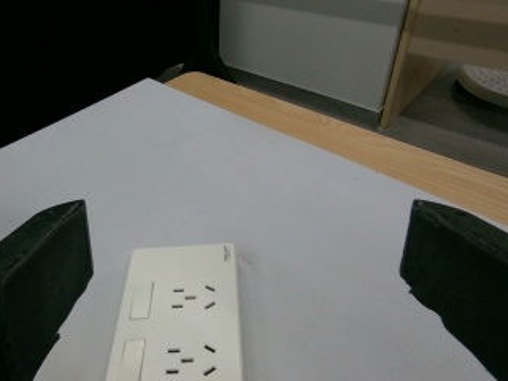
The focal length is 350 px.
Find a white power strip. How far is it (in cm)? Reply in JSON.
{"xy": [177, 343], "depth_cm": 22.4}
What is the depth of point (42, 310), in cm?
7.1
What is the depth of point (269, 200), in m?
0.347
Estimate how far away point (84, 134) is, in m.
0.477
